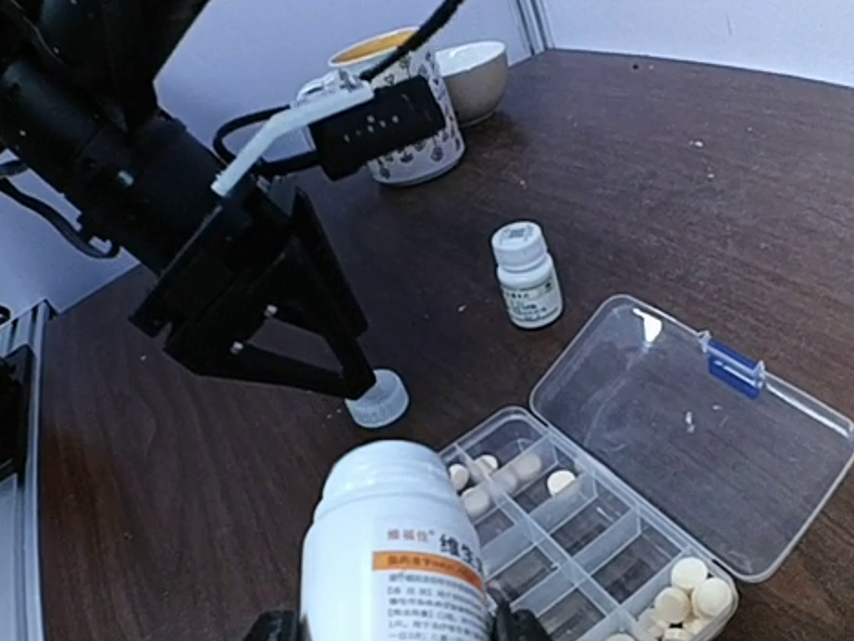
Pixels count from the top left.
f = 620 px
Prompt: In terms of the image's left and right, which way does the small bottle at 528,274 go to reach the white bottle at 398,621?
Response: Left.

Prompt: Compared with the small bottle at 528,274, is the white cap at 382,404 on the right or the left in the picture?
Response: Left.

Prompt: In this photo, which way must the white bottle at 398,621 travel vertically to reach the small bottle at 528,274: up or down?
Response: Up.

